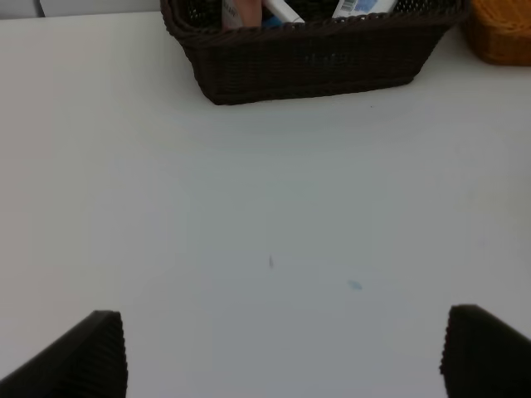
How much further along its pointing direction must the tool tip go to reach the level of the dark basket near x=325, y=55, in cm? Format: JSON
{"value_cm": 37.5}
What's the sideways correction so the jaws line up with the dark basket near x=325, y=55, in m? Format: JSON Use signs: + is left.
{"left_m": -0.050}
